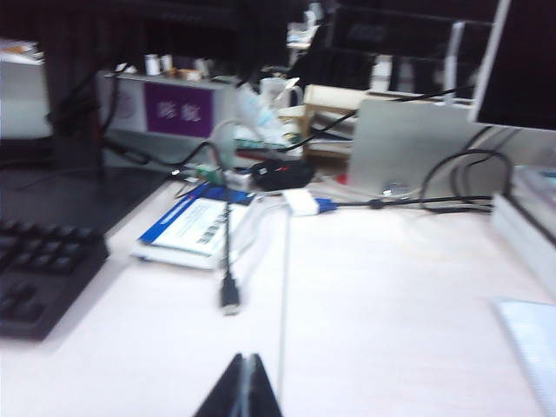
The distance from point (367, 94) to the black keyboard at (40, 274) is 26.6 inches.
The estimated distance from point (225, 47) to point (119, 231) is 13.8 inches.
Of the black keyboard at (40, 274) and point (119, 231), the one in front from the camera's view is the black keyboard at (40, 274).
